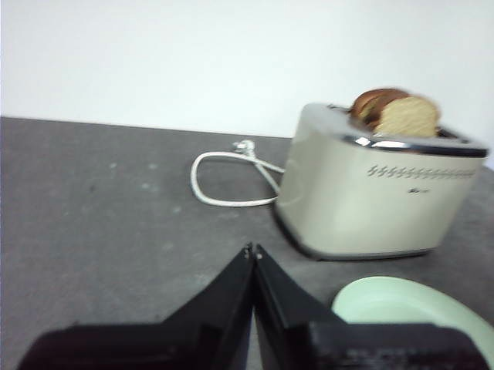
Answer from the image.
[request] Any idea how wide the toaster near (364, 194) is? Answer in a sentence.
[reply] The width across the toaster near (364, 194) works out to 24.2 cm.
[request] How far apart are the plate near (376, 298) and the toaster near (364, 194) in real space, point to point? Answer in a sentence.
[reply] Taking depth into account, the plate near (376, 298) and the toaster near (364, 194) are 12.6 cm apart.
[request] From where this photo was taken, how far away is the plate near (376, 298)? Answer in a sentence.
[reply] Judging by eye, the plate near (376, 298) is 42.2 cm from the camera.
[request] Depth reading at the toaster near (364, 194)? Tell me briefly.
[reply] The toaster near (364, 194) is at a depth of 42.1 cm.
